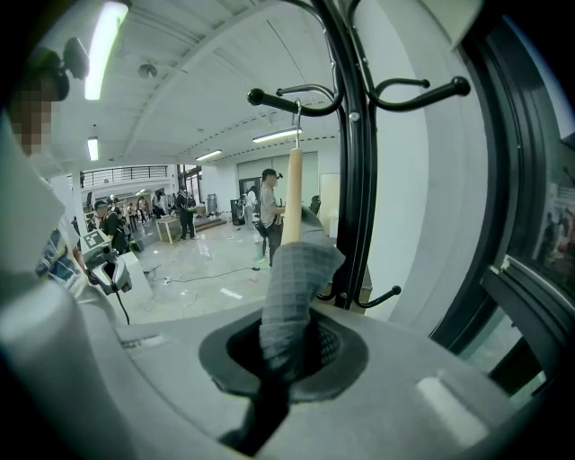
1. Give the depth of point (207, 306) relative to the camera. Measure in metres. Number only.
1.37
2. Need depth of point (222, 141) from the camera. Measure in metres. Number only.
3.20
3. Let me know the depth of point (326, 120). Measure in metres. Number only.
2.54
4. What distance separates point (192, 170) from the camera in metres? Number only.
4.41
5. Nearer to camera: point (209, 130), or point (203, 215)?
point (209, 130)
